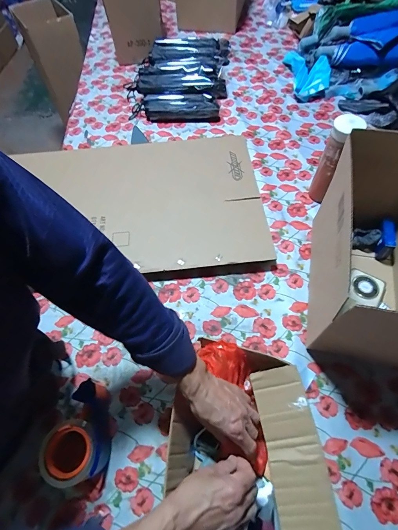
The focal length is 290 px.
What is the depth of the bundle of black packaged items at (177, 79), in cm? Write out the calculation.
Endpoints: (124, 86), (226, 86)
True size ~ 35.6 cm
Apparent size = 226 - 124 = 102 px
Depth = focal length * true size / apparent size = 290 * 35.6 / 102 = 101.2 cm
